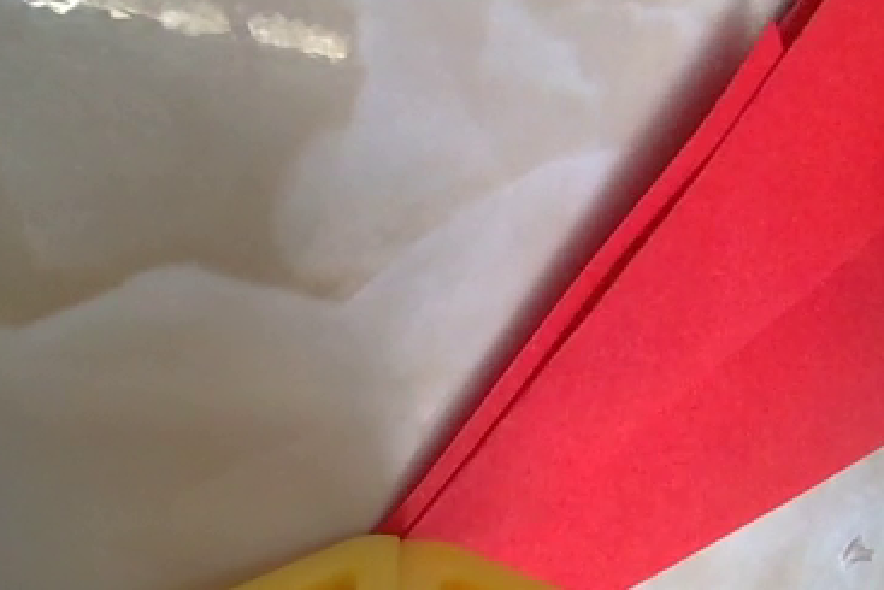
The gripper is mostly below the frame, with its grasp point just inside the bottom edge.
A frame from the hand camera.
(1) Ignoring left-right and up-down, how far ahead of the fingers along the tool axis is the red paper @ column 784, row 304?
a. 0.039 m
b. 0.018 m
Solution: a. 0.039 m
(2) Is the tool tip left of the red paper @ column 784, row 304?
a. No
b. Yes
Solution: b. Yes
